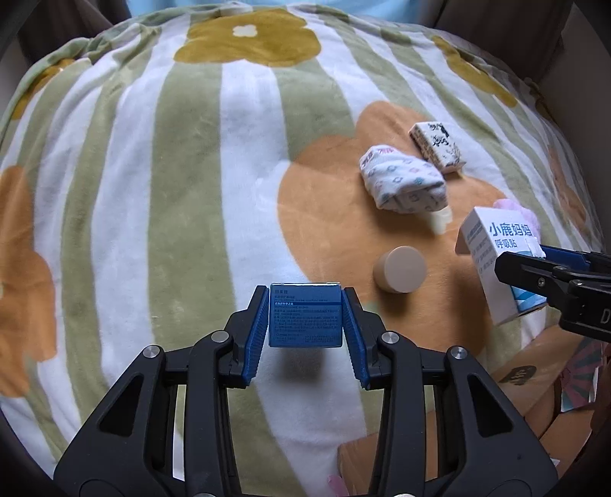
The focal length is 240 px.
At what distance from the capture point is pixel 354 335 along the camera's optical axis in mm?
85

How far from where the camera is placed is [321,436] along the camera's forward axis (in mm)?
122

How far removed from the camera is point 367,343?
0.08 metres

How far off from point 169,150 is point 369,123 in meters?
0.22

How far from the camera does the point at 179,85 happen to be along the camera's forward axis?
0.727 feet

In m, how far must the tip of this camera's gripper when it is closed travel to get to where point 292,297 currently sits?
0.02

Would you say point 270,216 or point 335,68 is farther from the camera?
point 335,68

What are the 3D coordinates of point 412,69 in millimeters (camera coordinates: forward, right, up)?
(305, 202, 322)

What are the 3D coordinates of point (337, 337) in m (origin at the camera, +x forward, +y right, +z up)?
(0.109, 0.017, -0.046)

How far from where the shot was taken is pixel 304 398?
13.4 cm

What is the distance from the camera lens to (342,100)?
241mm

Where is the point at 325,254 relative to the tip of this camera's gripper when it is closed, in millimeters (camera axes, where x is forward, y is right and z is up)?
(44, 17, 28)

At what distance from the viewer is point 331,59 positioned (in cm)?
27.3

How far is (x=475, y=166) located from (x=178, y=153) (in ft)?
1.14

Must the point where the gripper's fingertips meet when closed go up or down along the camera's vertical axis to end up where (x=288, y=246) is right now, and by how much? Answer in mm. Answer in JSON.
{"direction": "up", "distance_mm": 34}

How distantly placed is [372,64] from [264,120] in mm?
236

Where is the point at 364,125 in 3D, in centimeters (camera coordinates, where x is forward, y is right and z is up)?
(23.3, 6.9, 13.3)

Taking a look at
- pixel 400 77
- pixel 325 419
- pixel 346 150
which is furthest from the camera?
pixel 400 77

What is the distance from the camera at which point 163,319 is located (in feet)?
0.46

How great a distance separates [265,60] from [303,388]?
383 millimetres

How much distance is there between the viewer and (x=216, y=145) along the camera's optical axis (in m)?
0.20

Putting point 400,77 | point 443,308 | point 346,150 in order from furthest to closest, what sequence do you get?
point 400,77
point 346,150
point 443,308

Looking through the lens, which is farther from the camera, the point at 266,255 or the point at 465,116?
the point at 465,116

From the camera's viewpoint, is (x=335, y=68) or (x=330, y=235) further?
(x=335, y=68)

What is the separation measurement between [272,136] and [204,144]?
0.07 meters

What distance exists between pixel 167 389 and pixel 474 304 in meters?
0.24

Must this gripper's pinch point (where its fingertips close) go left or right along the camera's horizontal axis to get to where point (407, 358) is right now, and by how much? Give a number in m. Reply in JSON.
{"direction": "right", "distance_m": 0.035}
